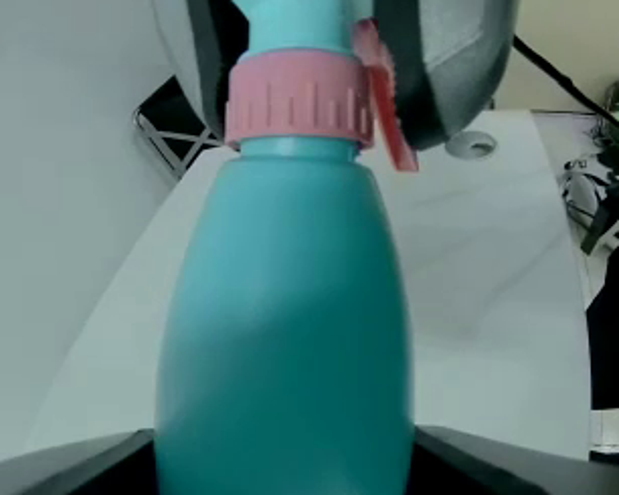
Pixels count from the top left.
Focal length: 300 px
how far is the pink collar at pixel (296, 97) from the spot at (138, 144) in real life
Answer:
That's roughly 138 centimetres.
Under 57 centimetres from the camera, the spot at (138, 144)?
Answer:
No.
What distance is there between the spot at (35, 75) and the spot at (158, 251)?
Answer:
Just about 96 centimetres.
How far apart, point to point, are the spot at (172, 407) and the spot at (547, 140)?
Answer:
roughly 192 centimetres
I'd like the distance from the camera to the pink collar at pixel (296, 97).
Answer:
Around 6 centimetres.
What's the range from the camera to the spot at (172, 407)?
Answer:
It's about 6 centimetres away.
